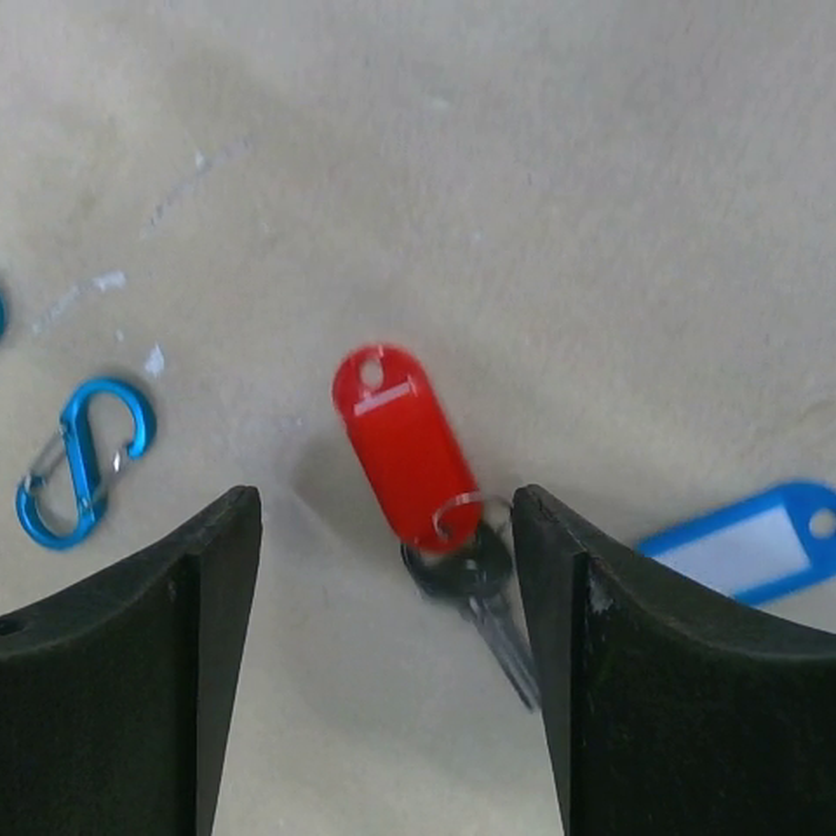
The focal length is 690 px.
Query: If you index the photo as a matrix with rows counted from the top, does the blue-tagged key at (784,539) sit in a later row than the red-tagged key at (389,408)?
Result: Yes.
Query: If a box is put right beside the blue clip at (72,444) on its right-hand side in the picture, is it horizontally closer to the blue-tagged key at (784,539) than the blue clip is?
Result: Yes.
Query: If the blue-tagged key at (784,539) is tapped gently on its right side as the camera sees it, so it shifts a bit, are the red-tagged key at (389,408) and the blue-tagged key at (784,539) closer together or further apart afterwards?
Result: Closer together.
Query: Rejecting the object shown higher in the frame, which of the blue-tagged key at (784,539) or the red-tagged key at (389,408) would be chosen?
Result: The blue-tagged key.
Query: Would the red-tagged key at (389,408) have to shift left in the image to move horizontally toward the blue clip?
Result: Yes.
